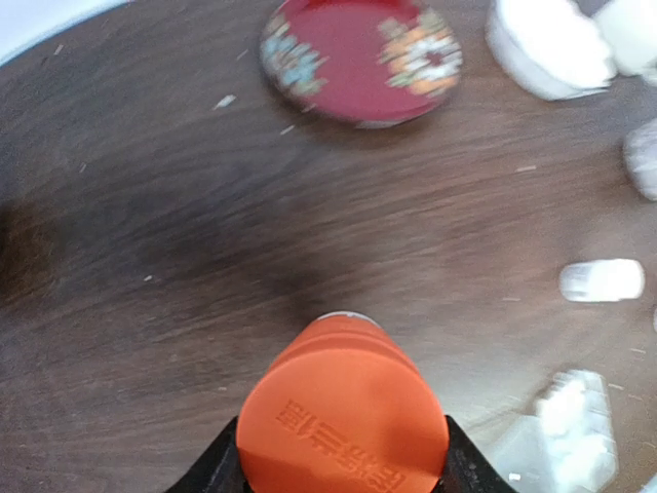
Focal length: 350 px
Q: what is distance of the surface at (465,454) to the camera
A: Around 2.7 inches
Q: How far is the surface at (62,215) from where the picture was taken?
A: Around 8.2 inches
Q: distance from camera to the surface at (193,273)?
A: Around 8.5 inches
